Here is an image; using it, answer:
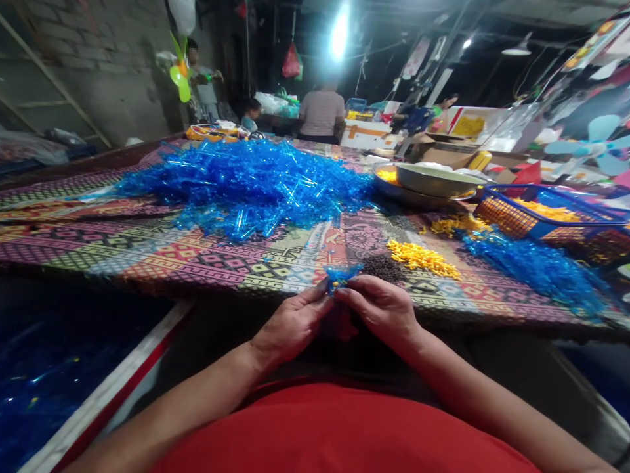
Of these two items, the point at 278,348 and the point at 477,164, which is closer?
the point at 278,348

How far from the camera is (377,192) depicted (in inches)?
28.87

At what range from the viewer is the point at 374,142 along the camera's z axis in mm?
2196

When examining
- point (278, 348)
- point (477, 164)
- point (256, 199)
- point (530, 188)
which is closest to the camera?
point (278, 348)

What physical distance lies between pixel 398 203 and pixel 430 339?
1.974 ft

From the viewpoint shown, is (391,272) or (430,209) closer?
(391,272)

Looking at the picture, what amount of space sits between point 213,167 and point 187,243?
0.957 ft

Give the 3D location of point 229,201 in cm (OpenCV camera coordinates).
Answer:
(-22.9, -12.4, 54.0)

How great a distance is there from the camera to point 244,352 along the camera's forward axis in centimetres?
22.7

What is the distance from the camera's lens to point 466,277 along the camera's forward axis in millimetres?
459

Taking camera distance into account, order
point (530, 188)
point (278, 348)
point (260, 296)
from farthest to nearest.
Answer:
point (530, 188) > point (260, 296) > point (278, 348)

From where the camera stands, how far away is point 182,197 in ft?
1.743

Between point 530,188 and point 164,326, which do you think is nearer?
point 164,326

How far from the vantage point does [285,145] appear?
625 mm

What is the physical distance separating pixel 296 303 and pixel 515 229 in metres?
0.679

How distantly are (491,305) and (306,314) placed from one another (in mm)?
375

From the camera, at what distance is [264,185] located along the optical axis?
54.5 cm

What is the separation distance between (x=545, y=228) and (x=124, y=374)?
94.2cm

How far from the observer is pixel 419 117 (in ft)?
3.246

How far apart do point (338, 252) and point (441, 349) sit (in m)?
0.269

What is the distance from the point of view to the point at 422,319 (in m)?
0.394

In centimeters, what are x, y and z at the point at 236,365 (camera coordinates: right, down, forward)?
(-8.4, 18.3, 21.8)

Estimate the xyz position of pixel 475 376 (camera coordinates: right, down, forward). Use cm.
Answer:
(17.0, 19.7, 22.8)
